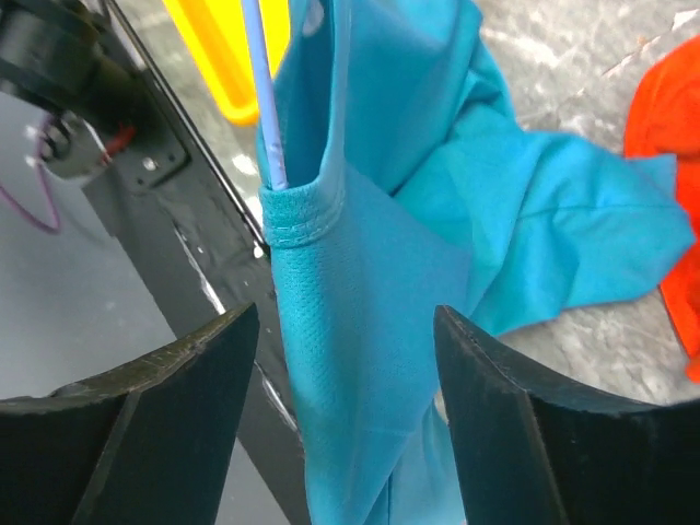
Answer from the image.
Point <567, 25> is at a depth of 38.6 cm.
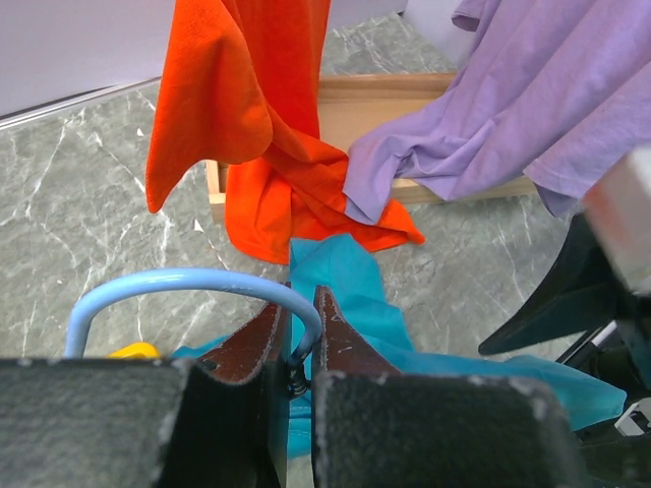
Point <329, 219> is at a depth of 54.1 cm.
